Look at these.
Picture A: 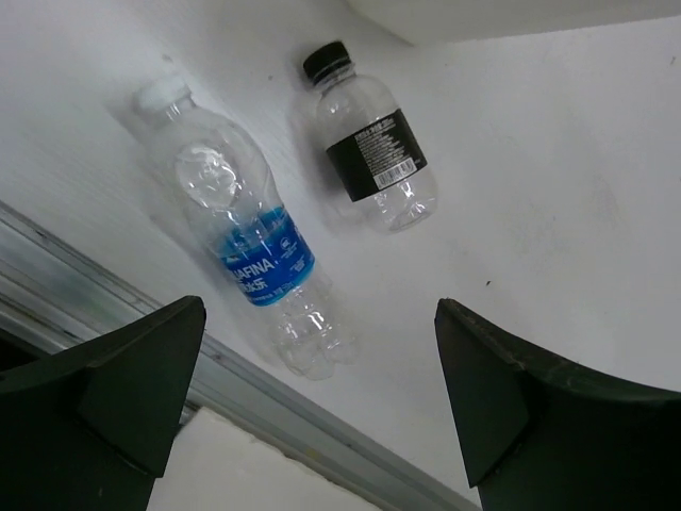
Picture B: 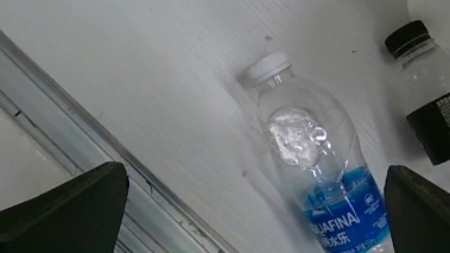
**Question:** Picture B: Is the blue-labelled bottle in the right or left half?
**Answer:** right

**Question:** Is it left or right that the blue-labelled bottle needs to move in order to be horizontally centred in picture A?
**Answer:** right

